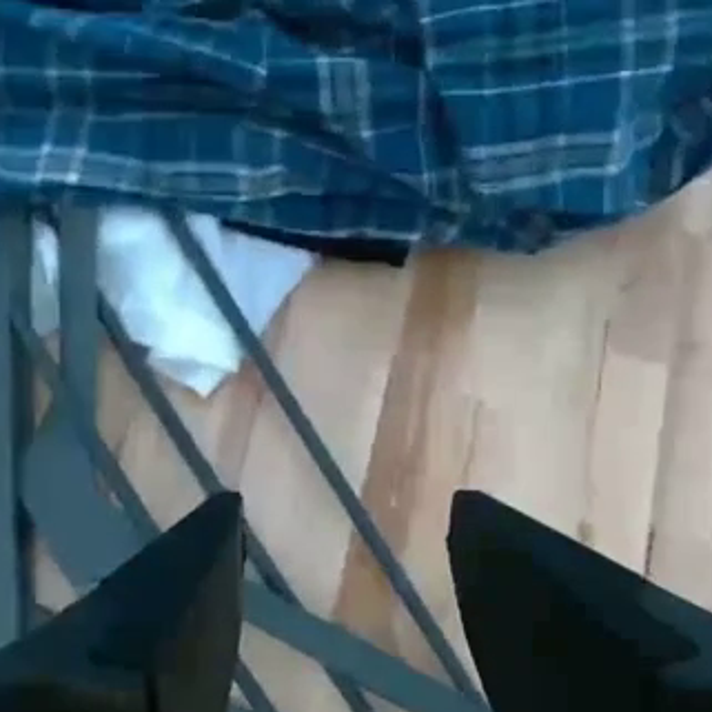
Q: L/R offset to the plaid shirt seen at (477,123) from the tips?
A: Approximately 90 mm right.
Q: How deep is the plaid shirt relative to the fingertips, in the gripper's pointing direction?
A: The plaid shirt is 317 mm ahead.
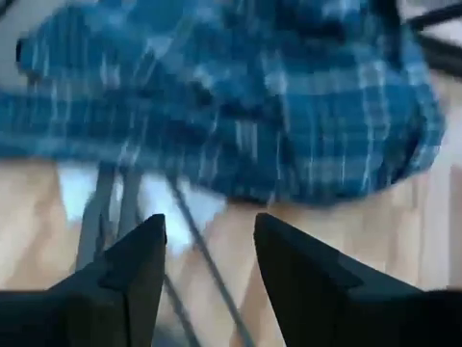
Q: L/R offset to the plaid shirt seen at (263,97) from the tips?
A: Approximately 100 mm right.
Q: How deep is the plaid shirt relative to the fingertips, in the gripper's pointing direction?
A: The plaid shirt is 362 mm ahead.
